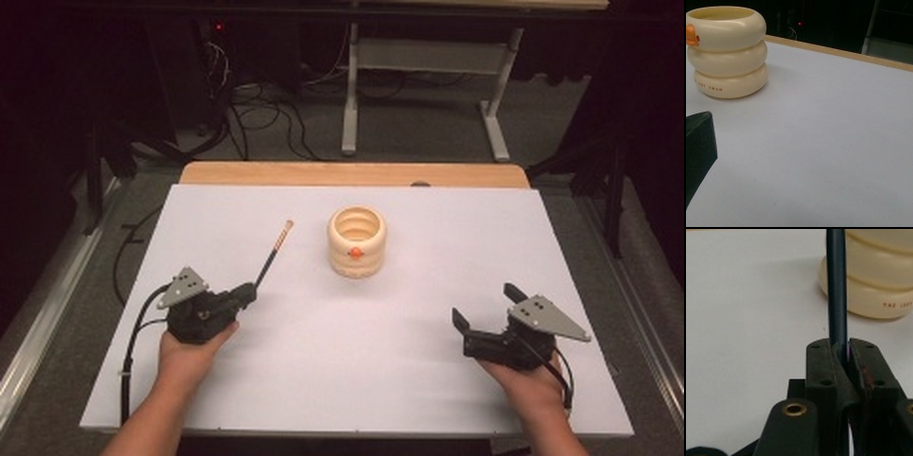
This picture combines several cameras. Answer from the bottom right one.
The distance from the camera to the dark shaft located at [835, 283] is 9.9 cm.
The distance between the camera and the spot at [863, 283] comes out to 25.1 cm.
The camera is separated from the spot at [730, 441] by 15.4 cm.
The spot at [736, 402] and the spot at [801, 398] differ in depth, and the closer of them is the spot at [801, 398].
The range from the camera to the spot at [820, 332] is 24.4 cm.
